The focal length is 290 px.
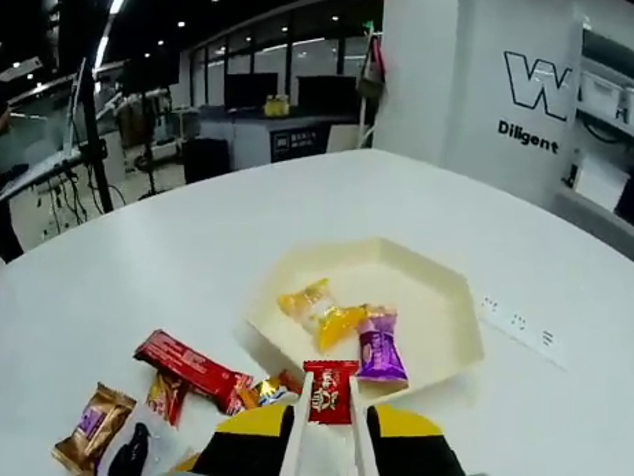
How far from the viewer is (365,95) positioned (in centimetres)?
234.2

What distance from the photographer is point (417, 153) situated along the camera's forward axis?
7.666ft

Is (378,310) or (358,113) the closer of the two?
(378,310)

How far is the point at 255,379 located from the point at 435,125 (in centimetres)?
242.1

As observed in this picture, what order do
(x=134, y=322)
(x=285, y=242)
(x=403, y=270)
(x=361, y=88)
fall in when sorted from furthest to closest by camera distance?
(x=361, y=88)
(x=285, y=242)
(x=403, y=270)
(x=134, y=322)

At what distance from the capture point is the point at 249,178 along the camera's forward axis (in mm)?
663

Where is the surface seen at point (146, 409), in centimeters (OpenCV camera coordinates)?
(-12.4, 11.8, 15.6)

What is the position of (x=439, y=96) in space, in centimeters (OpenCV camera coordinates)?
(97.3, -117.4, 202.1)

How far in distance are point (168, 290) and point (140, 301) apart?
0.117 ft

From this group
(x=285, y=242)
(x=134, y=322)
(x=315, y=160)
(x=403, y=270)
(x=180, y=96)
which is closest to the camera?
(x=134, y=322)

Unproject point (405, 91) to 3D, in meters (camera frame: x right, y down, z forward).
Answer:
(0.740, -1.279, 2.199)

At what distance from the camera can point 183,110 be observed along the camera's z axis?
4339 millimetres

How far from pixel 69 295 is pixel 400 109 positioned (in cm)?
256.0

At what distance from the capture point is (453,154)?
232.9 centimetres

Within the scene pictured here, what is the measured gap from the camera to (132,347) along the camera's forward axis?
221 millimetres

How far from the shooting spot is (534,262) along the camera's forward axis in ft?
1.277

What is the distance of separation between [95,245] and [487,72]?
2.726 metres

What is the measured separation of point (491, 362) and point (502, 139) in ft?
7.952

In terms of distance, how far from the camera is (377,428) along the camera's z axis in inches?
2.99

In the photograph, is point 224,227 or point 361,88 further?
point 361,88

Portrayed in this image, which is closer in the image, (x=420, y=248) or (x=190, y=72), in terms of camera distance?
(x=420, y=248)

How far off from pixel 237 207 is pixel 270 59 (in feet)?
15.228

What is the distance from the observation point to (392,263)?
1.102ft
